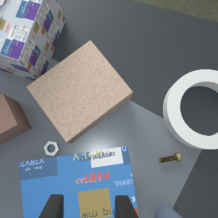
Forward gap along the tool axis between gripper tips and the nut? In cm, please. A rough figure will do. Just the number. 22
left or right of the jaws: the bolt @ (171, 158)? right
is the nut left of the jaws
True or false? True.
